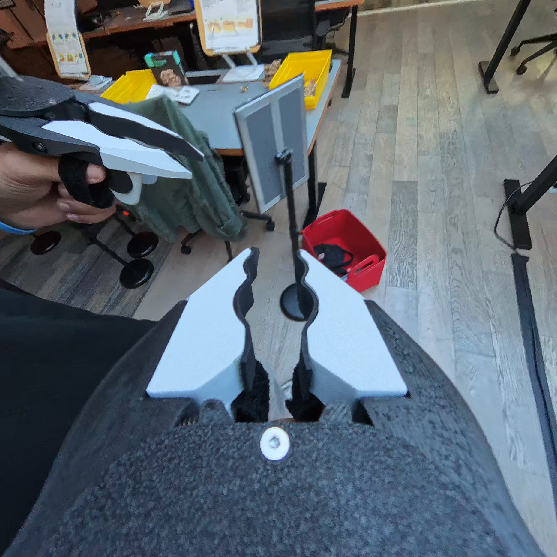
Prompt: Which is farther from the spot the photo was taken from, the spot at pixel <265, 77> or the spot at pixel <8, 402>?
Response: the spot at pixel <265, 77>

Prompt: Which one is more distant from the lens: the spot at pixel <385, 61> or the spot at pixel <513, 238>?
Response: the spot at pixel <385, 61>

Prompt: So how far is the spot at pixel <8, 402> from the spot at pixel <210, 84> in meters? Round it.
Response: 1.7 m

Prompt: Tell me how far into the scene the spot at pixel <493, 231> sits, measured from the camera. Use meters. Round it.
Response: 1.5 m

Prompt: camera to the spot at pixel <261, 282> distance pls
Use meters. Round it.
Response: 1.5 m

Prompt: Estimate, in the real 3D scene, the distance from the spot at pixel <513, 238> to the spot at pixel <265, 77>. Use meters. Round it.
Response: 1.7 m

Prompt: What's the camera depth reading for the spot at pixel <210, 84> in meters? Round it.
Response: 1.4 m

